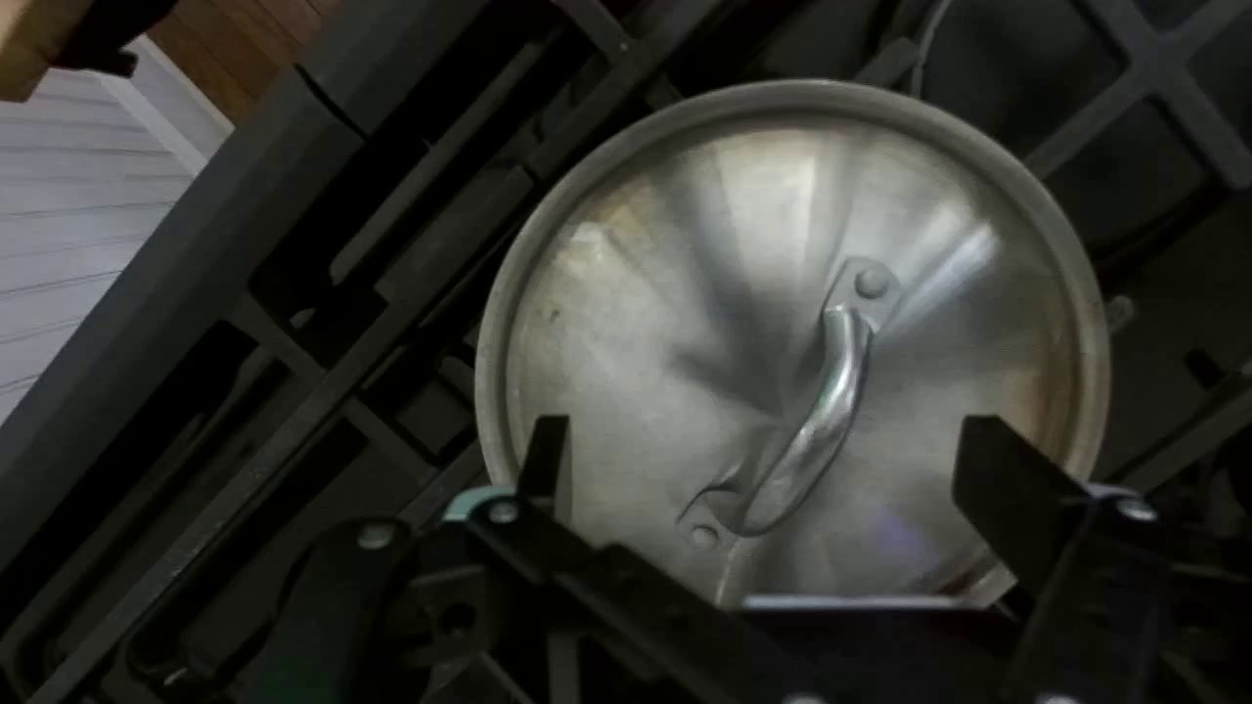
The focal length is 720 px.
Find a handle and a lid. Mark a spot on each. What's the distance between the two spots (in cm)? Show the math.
Handle: at (754, 497), depth ~ 21.1 cm
Lid: at (797, 282), depth ~ 21.5 cm
Gap across the image ~ 6.5 cm
Depth gap = 21.5 - 21.1 = 0.4 cm
Straight-line distance = sqrt(gap across the image**2 + depth gap**2) = sqrt(6.5**2 + 0.4**2) = 6.5 cm
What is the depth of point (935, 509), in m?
0.231
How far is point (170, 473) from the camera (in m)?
0.306
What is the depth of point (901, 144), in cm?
20.7
